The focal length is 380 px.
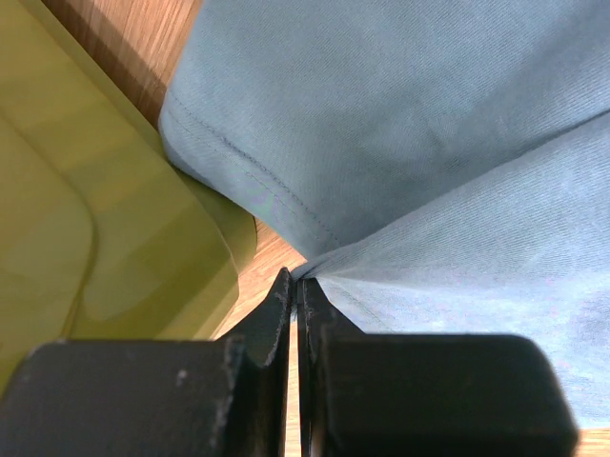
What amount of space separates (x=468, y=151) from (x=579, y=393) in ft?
0.386

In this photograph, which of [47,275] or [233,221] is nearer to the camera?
[47,275]

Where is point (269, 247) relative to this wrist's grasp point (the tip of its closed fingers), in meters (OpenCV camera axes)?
(-0.016, -0.010, 0.049)

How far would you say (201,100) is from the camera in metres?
0.138

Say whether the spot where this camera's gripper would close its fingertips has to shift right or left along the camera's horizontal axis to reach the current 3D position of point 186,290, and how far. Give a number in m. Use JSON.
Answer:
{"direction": "left", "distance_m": 0.043}

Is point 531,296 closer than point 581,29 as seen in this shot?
No

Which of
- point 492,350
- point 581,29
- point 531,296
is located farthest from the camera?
point 531,296

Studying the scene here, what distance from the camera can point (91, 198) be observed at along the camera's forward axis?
0.404 ft

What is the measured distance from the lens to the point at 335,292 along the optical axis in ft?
0.562

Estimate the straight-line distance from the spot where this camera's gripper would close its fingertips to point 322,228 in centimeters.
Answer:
2.3

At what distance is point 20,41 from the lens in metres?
0.128

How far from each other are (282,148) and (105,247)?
0.071 metres

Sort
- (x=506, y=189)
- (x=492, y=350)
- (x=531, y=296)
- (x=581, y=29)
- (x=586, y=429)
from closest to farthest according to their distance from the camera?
(x=492, y=350) → (x=581, y=29) → (x=506, y=189) → (x=531, y=296) → (x=586, y=429)

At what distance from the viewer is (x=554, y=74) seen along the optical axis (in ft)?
0.325

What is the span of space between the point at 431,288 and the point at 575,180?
0.203 ft

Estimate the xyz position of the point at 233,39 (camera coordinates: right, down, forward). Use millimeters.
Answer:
(-24, -64, 125)

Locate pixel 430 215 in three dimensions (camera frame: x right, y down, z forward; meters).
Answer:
(0.042, -0.005, 0.126)

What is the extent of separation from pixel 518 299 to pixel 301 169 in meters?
0.095

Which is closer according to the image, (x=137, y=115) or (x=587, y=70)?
(x=587, y=70)

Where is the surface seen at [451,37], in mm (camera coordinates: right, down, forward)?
(41, -54, 104)

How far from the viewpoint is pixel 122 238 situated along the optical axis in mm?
126

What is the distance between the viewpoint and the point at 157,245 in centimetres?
13.6

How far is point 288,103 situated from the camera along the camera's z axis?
0.133 meters

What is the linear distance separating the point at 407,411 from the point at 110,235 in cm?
12.0

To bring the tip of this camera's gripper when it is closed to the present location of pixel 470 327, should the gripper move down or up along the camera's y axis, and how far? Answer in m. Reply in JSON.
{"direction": "down", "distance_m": 0.024}

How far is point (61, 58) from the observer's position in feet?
0.446

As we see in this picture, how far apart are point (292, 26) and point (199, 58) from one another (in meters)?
0.035
